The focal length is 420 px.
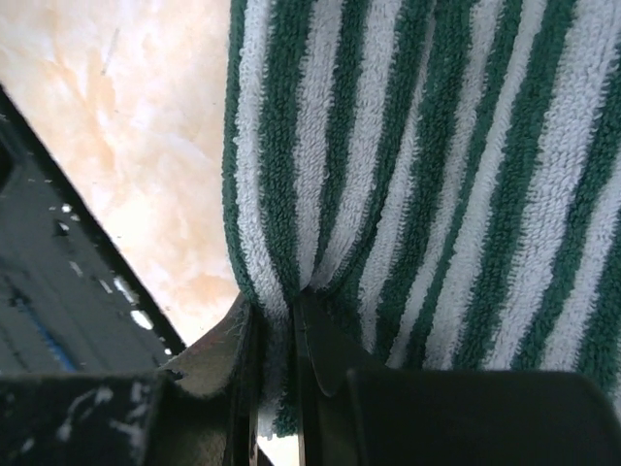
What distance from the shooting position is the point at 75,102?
181mm

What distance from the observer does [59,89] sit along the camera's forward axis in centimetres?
18.3

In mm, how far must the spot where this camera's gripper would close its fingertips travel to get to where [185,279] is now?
54

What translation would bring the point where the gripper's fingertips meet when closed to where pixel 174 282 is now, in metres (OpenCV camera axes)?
(-0.050, 0.000, 0.033)

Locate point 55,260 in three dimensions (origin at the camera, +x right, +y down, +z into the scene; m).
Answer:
(-0.127, 0.014, 0.202)

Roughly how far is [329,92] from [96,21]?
0.119m

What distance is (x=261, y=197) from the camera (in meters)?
0.113

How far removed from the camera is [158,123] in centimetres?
16.8

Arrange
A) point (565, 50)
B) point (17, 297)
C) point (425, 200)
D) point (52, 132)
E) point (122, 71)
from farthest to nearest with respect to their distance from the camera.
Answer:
point (17, 297)
point (52, 132)
point (122, 71)
point (425, 200)
point (565, 50)

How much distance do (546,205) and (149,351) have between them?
17.2 centimetres

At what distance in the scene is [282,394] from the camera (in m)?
0.123

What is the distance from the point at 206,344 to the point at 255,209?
0.127ft

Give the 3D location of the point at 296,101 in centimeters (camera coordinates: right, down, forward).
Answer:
(-0.4, -3.5, 11.0)

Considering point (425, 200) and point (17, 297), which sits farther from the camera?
point (17, 297)

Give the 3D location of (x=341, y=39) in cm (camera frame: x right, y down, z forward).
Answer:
(0.8, -5.1, 11.1)

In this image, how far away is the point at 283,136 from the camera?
0.366 feet

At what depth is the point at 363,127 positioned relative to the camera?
0.395 feet

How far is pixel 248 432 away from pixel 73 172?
159mm

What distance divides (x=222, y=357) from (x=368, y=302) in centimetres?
6.7

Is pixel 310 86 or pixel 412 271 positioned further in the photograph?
pixel 412 271

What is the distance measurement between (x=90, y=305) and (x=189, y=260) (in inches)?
2.58

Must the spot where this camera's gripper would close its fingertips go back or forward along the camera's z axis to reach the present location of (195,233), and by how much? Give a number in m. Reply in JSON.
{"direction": "forward", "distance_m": 0.024}

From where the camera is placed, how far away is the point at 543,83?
0.358ft

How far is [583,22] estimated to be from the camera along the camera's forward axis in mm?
104

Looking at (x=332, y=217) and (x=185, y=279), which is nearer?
(x=332, y=217)

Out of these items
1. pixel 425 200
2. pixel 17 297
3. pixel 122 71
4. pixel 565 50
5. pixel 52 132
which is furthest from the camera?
pixel 17 297

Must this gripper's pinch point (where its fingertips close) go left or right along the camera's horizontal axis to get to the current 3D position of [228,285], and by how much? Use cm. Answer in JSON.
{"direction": "left", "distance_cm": 2.4}
